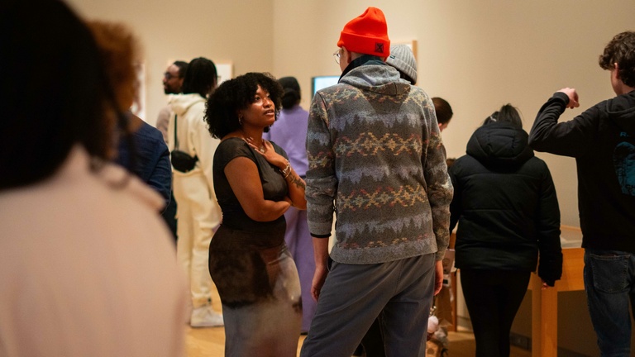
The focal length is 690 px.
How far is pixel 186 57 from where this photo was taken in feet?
26.2

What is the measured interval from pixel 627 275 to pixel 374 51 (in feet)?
4.48

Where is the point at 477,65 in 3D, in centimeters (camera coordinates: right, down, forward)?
(113, -80, 489)

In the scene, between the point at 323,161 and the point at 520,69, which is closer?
the point at 323,161

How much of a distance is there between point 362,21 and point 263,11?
20.6 ft

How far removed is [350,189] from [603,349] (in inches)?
56.2

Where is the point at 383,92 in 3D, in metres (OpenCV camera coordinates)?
(0.21, -0.27, 2.18)

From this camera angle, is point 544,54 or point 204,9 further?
point 204,9

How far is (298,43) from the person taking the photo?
24.9 ft

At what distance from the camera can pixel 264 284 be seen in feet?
8.55

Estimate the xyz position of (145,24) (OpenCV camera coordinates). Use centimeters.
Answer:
(-196, -176, 793)

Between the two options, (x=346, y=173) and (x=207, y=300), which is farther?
(x=207, y=300)

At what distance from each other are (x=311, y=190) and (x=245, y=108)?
0.69 metres

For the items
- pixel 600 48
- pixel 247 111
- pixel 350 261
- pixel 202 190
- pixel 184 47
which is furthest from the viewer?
pixel 184 47

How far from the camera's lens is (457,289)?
5.19m

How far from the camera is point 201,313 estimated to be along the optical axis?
502cm

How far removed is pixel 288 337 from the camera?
8.72 feet

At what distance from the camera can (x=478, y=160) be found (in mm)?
3234

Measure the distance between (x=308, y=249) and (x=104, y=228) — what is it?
3.76 meters

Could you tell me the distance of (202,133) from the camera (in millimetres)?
4750

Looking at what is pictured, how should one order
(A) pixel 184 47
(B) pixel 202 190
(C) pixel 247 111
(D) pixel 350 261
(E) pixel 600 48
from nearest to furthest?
(D) pixel 350 261 < (C) pixel 247 111 < (E) pixel 600 48 < (B) pixel 202 190 < (A) pixel 184 47

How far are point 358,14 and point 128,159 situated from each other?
18.7 ft

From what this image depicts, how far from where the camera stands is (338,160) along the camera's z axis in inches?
86.5
